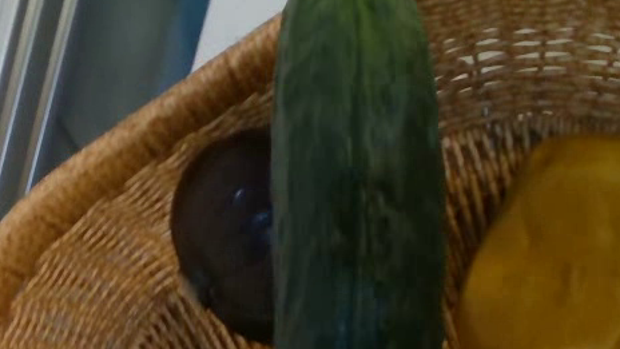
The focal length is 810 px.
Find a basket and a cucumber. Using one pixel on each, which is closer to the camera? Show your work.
Basket: pixel (74, 317), depth ≈ 35.4 cm
Cucumber: pixel (356, 143), depth ≈ 14.3 cm
Depths: 14.3 < 35.4
Closer to the camera: cucumber
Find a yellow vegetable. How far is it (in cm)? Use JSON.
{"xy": [545, 297], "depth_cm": 23.9}
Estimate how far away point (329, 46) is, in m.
0.147
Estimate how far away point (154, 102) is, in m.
0.284
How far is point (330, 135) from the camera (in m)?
0.145
